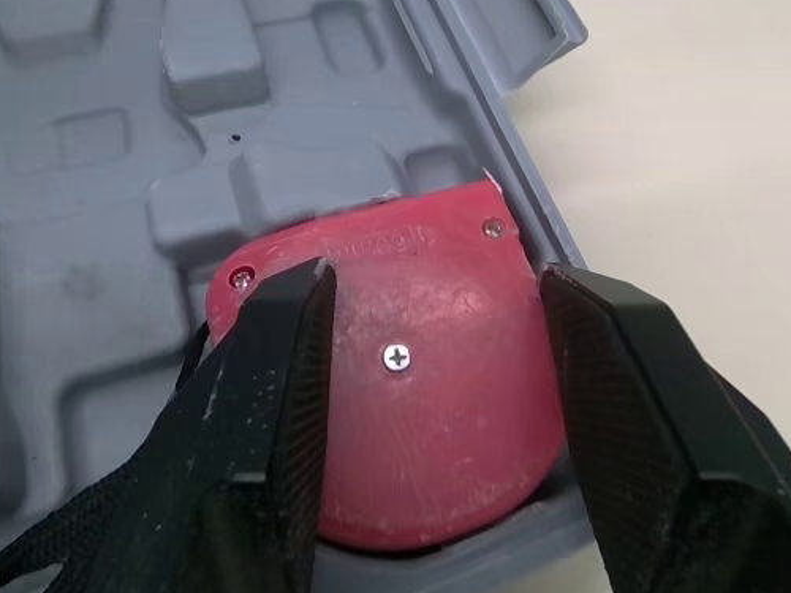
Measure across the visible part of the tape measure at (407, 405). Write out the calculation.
Actual size ~ 5.5 cm
Endpoints: (342, 216), (453, 536)
Size in the image = sqrt((453 - 342)**2 + (536 - 216)**2) = 339 px
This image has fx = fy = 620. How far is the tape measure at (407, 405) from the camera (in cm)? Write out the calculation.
Distance from the camera = focal length * actual size / size in the image = 620 * 5.5 / 339 = 10.1 cm
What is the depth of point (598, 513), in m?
0.089
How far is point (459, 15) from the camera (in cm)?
14.1
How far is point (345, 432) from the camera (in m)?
0.092
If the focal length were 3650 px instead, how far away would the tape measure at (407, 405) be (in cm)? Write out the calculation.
Distance from the camera = focal length * actual size / size in the image = 3650 * 5.5 / 339 = 59.2 cm
